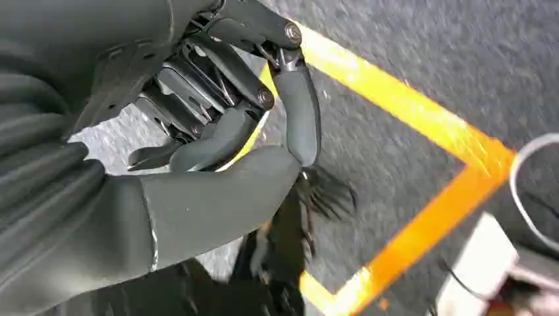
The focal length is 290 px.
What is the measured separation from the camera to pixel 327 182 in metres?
0.757
